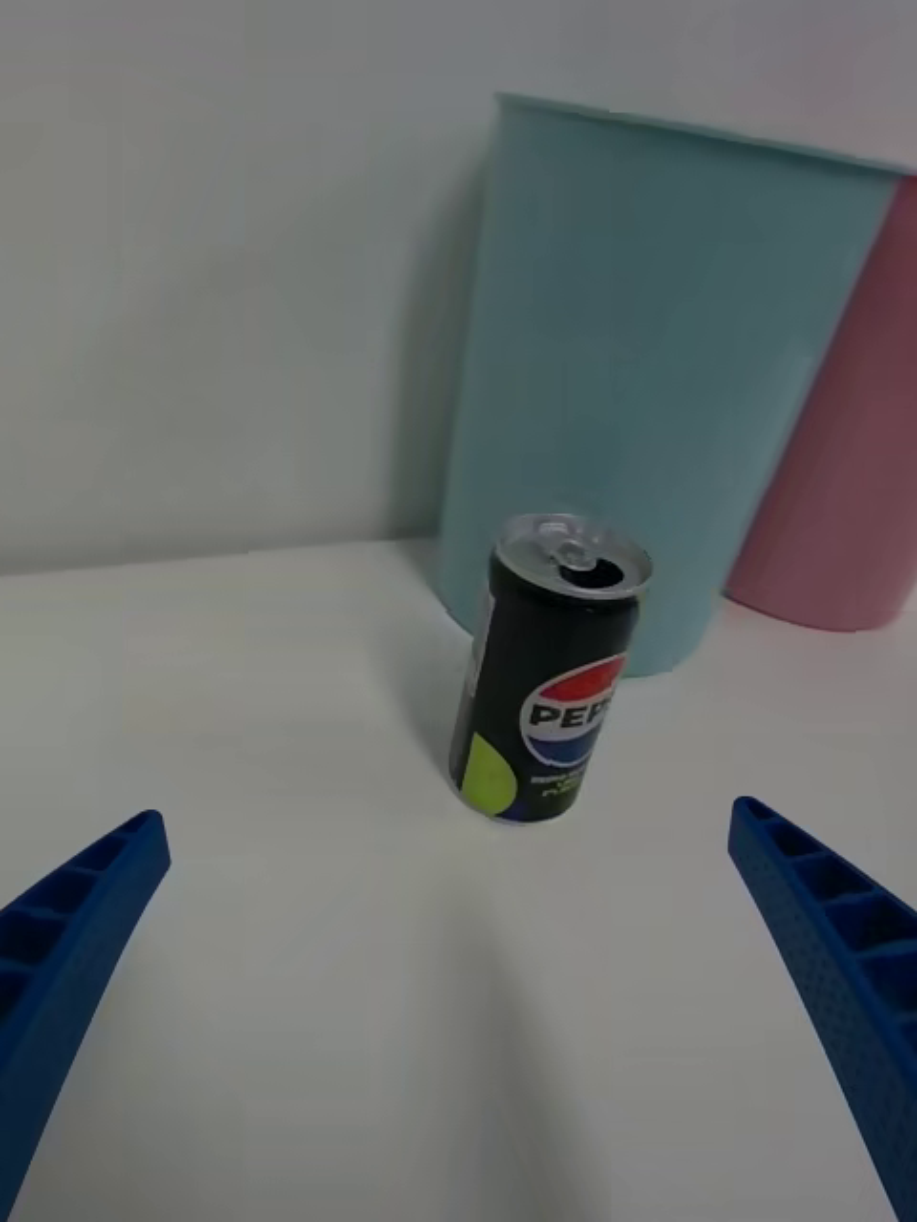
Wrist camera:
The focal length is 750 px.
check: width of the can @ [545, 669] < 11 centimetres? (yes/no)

yes

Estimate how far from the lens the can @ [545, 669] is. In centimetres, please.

approximately 23.0 centimetres

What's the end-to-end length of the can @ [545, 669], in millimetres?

approximately 109 millimetres

